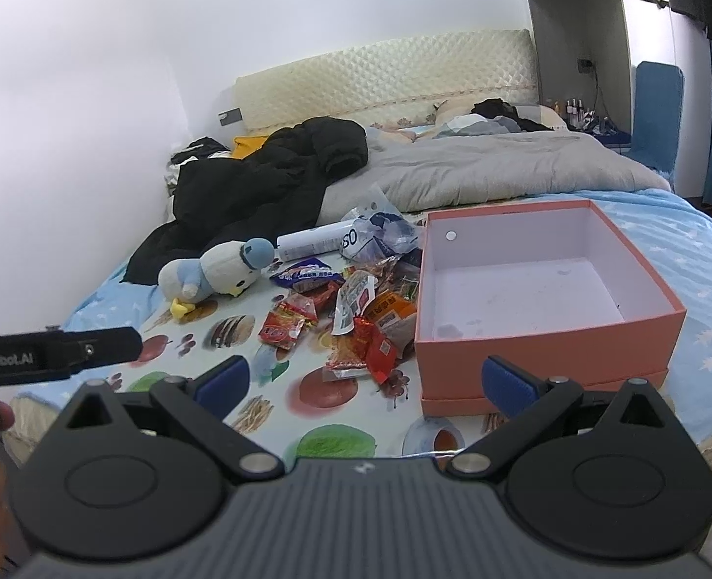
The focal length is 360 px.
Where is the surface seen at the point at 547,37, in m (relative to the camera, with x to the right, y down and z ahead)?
(1.116, -1.462, 1.517)

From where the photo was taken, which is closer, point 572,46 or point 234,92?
point 572,46

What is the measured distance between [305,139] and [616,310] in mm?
967

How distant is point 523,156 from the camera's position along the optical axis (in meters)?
0.918

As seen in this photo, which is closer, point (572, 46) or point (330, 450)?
point (330, 450)

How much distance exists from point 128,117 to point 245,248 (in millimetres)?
1606

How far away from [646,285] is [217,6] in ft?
8.526

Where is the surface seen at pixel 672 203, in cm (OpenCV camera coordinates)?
(80.2, -20.6, 63.7)

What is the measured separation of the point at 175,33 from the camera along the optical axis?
70.28 inches

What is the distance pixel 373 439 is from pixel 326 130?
2.964 ft

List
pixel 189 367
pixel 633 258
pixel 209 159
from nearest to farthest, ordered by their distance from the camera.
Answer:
pixel 633 258
pixel 189 367
pixel 209 159

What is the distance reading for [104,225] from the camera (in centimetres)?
142.7

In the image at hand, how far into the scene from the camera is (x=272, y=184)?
91.1cm

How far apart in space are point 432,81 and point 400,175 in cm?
126.8

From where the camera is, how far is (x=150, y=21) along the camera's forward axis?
158.1cm

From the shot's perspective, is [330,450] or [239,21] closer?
[330,450]

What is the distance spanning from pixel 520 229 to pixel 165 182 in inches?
80.73

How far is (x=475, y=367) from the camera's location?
340 millimetres

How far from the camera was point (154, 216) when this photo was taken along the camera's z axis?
181.8 centimetres

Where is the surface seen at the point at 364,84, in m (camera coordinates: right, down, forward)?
(0.043, -1.166, 1.834)

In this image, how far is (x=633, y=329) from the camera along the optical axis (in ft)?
0.916

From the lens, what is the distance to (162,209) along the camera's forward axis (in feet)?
6.208

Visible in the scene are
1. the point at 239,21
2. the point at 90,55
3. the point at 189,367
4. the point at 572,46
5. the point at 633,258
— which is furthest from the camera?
the point at 239,21
